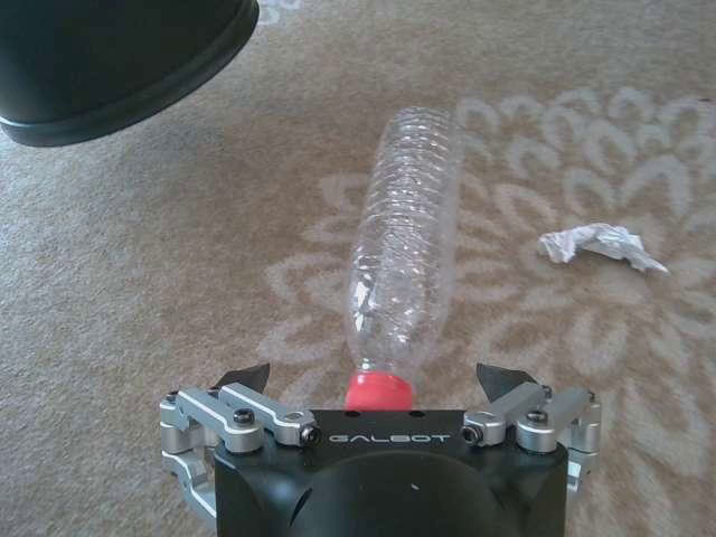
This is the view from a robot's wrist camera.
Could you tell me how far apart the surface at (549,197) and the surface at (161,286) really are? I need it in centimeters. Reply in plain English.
The distance from the surface at (549,197) to the surface at (161,286) is 29.5 cm.
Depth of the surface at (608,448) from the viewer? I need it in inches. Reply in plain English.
The surface at (608,448) sits 8.6 in from the camera.
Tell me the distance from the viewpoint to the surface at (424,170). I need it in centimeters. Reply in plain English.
Relative to the camera, the surface at (424,170) sits at a depth of 28.2 cm.
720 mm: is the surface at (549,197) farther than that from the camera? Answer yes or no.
no
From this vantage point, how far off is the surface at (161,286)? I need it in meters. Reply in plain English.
From where the picture was taken, the surface at (161,286) is about 0.325 m away.
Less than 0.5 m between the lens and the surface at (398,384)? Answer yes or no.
yes
